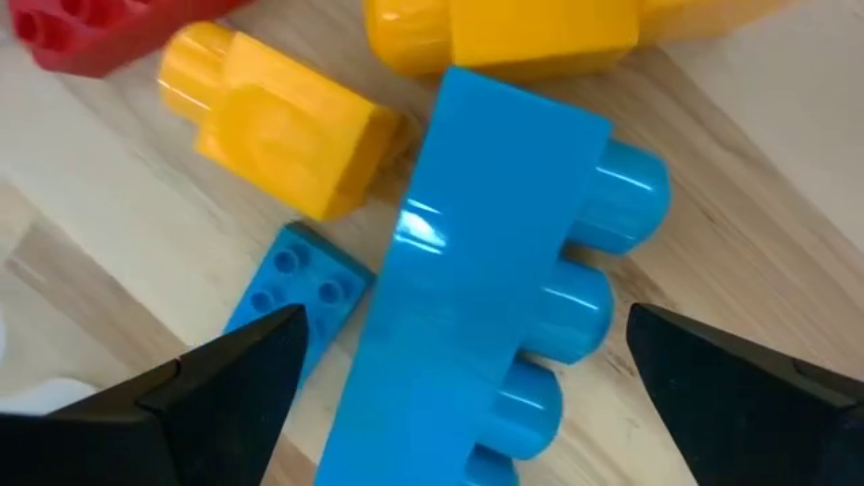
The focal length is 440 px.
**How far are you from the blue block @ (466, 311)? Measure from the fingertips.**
6 millimetres

